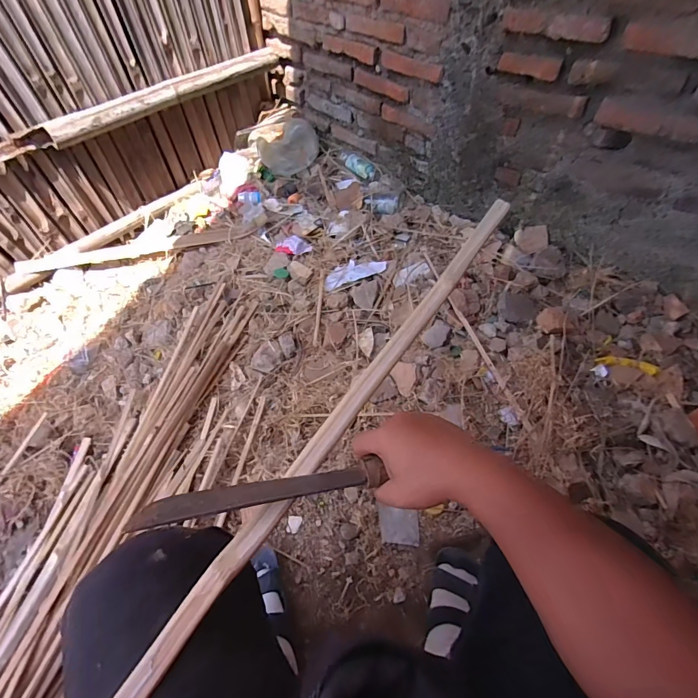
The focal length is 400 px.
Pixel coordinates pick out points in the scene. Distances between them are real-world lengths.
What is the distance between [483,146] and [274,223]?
2.134 feet

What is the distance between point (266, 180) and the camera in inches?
54.78

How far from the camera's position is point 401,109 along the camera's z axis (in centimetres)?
118.1

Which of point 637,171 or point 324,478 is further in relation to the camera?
point 637,171

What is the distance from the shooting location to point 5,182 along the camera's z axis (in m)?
1.023

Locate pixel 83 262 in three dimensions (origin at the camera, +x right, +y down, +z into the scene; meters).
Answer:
(-0.793, -0.257, 1.181)

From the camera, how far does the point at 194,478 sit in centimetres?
83.0

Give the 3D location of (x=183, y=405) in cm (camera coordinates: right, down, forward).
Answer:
(-37.6, 12.8, 90.0)

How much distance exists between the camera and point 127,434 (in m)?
0.893

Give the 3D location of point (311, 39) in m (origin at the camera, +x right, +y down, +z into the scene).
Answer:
(-0.119, -0.982, 1.256)

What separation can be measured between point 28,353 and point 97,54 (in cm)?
80.6

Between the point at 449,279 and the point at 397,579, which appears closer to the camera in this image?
the point at 449,279

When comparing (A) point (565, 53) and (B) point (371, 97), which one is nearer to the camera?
(A) point (565, 53)

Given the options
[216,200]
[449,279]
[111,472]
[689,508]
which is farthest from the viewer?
[216,200]

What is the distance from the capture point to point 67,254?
3.867ft

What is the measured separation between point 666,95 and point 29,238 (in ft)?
5.300

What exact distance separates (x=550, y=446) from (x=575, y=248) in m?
0.612

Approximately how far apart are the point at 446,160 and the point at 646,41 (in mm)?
492

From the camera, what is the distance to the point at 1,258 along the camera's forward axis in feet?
3.581

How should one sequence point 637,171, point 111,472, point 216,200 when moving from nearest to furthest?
point 111,472, point 637,171, point 216,200

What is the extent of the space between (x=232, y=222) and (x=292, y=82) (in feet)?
1.980

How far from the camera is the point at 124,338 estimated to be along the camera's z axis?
3.441 ft

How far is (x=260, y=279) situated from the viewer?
1.136 meters
